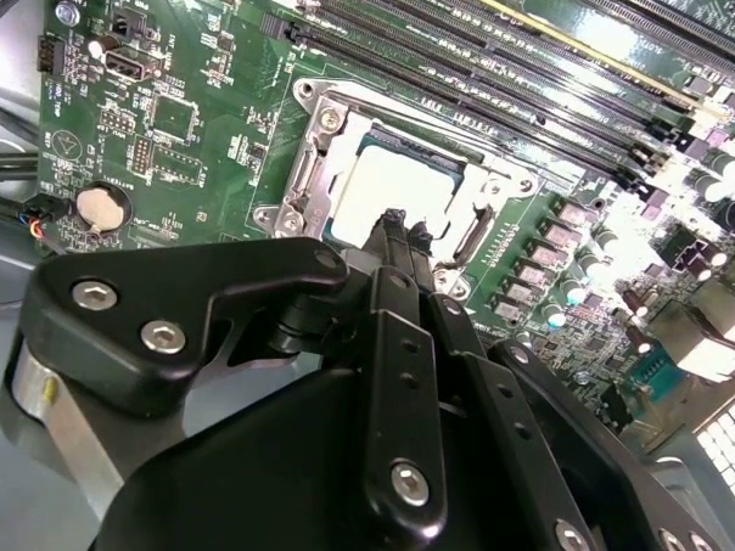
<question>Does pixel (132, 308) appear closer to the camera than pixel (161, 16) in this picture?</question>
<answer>Yes</answer>
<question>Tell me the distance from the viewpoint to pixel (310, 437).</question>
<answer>Around 2.8 in</answer>
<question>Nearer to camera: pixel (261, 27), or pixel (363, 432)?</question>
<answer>Pixel (363, 432)</answer>
